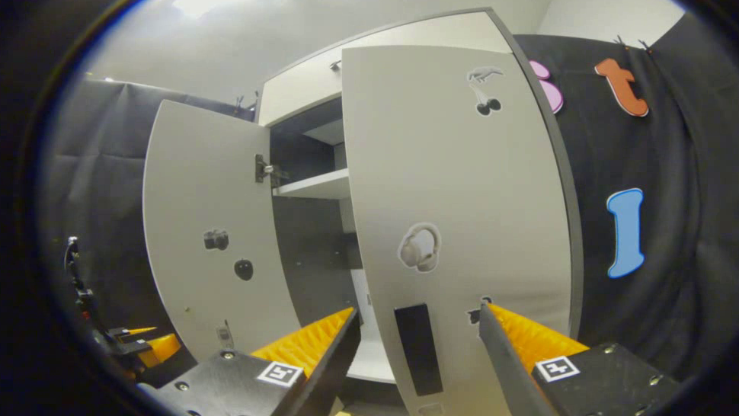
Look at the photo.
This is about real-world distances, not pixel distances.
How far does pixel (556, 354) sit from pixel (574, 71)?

Roughly 88.8 centimetres.

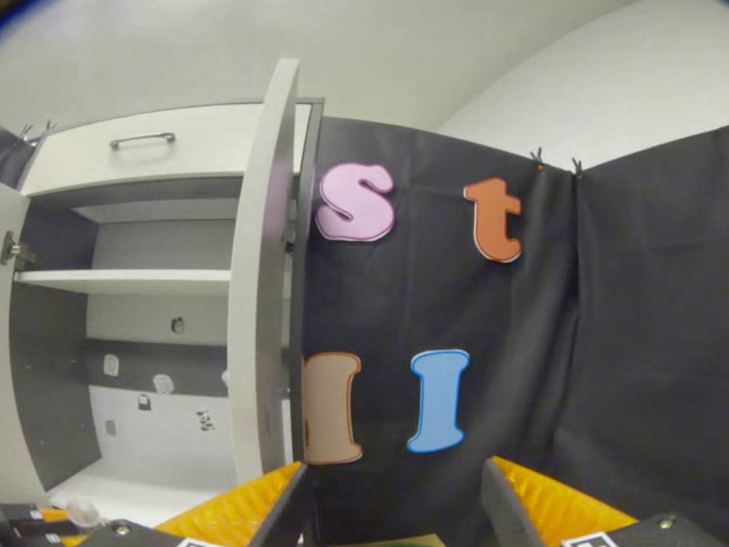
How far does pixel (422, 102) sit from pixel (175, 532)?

Roughly 231.0 centimetres.

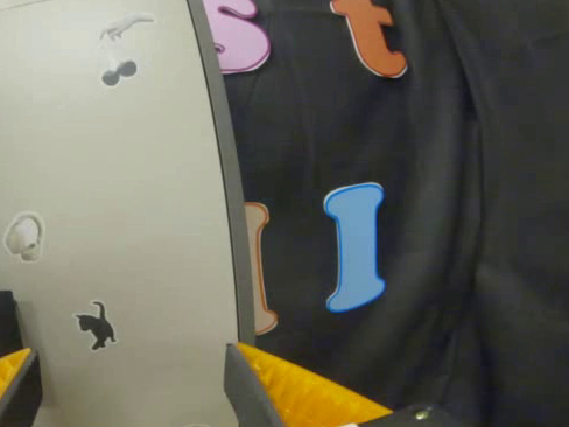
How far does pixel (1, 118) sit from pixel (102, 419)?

Roughly 40.8 centimetres.

